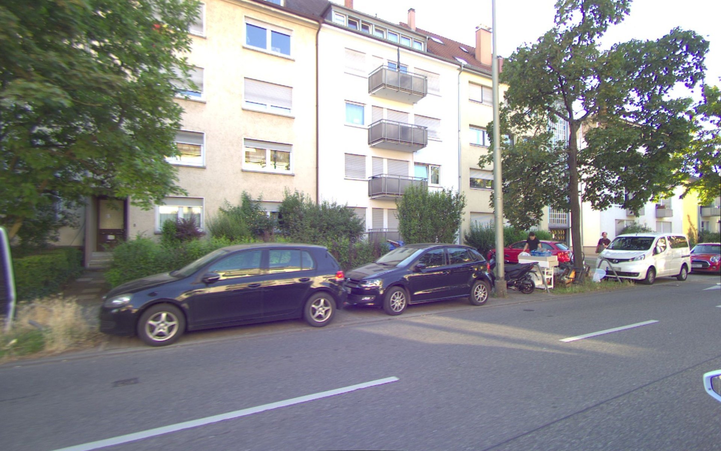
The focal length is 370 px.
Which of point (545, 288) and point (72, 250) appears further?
point (72, 250)

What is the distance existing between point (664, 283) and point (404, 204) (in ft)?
29.9

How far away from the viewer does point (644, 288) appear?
11.3 meters

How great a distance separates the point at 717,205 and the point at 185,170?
6155 cm

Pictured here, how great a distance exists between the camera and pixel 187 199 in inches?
624

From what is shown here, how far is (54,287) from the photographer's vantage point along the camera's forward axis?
936 centimetres

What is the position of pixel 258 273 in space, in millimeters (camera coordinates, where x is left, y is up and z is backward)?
(1788, -744, -6338)

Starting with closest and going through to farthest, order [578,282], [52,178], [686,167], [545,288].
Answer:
[52,178], [545,288], [578,282], [686,167]

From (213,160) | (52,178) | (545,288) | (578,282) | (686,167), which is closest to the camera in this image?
(52,178)

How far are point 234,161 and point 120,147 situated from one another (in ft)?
29.5

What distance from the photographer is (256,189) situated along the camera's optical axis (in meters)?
17.3

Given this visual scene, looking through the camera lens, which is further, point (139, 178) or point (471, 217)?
point (471, 217)

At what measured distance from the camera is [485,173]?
82.5 ft

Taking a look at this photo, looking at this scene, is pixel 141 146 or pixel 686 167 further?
pixel 686 167

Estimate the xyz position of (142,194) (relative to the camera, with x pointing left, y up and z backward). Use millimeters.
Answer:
(4728, 698, -7900)

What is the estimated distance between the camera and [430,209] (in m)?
13.4

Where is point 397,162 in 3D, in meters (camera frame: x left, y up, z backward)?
(-1.97, 3.66, -21.52)

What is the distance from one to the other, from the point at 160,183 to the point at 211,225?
6802 mm

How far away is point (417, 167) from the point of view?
22.6m

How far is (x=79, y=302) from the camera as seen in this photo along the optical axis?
8.46 m

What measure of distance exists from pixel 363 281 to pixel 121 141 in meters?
6.08

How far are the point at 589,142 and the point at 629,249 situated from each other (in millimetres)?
5267

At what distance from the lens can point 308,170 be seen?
18607 mm
